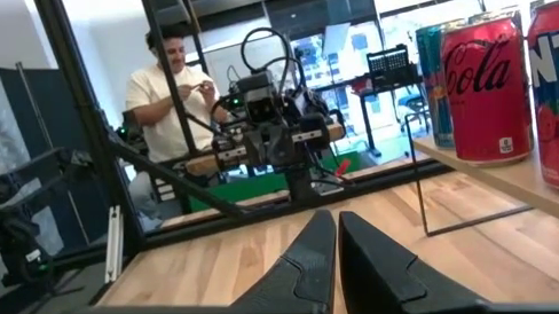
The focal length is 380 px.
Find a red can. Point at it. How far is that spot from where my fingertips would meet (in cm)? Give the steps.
Where the fingertips would meet: pixel (344, 232), depth ≈ 10.9 cm
Red can: pixel (483, 45), depth ≈ 30.0 cm
Forward = object depth − fingertip depth = 30.0 − 10.9 = 19.1 cm
Right of the fingertips ≈ 13.1 cm
Down from the fingertips ≈ -11.8 cm
Total distance = √(forward² + right² + down²) = √(19.1² + 13.1² + (-11.8)²) = 26.0 cm
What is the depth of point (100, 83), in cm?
368.5
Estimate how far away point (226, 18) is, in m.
4.296
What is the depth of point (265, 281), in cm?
6.7
